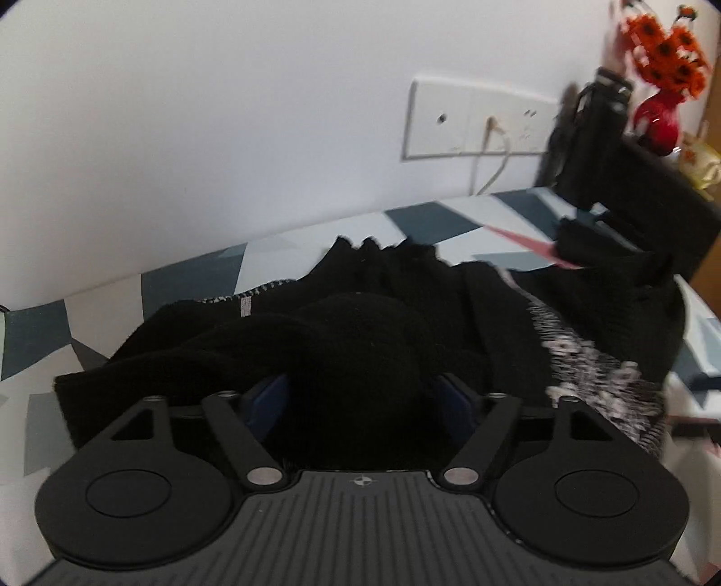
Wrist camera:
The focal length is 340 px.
Determine whether the spot at pixel [485, 66] or the spot at pixel [563, 94] is closer to the camera. The spot at pixel [485, 66], it seems.
how much farther is the spot at pixel [185, 199] compared to the spot at pixel [189, 109]
(in meters) A rough figure will do. 0.05 metres more distance.
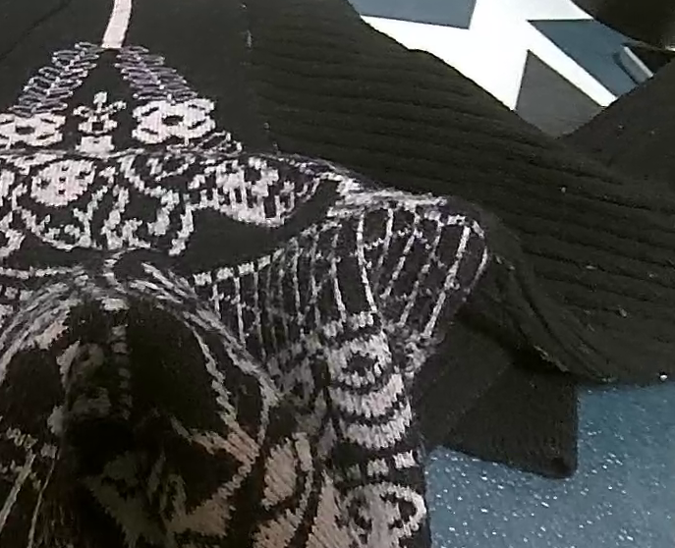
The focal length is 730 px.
Determine whether the spot at pixel [614, 540] or the spot at pixel [547, 78] is closer to the camera. The spot at pixel [614, 540], it seems.
